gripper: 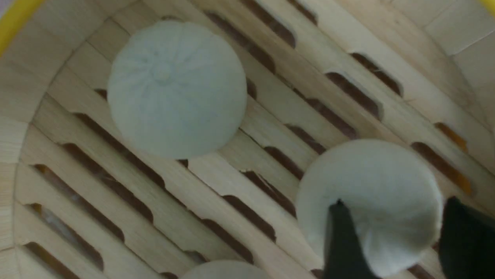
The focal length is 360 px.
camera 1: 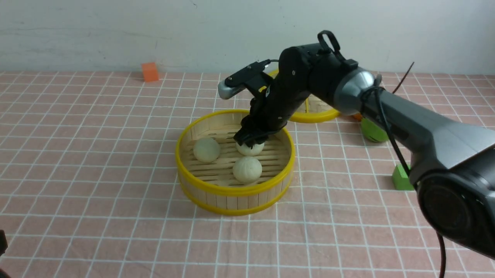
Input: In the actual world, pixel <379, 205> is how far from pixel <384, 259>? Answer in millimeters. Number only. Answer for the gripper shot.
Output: 18
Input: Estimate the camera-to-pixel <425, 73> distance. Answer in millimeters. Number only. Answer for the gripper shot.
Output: 145
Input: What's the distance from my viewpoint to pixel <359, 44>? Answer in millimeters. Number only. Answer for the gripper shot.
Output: 145
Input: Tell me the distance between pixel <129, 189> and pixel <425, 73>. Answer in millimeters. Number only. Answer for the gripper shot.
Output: 128
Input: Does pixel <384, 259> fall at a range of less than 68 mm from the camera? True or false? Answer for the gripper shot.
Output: false
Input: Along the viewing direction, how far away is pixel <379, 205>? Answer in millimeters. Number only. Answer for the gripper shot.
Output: 126
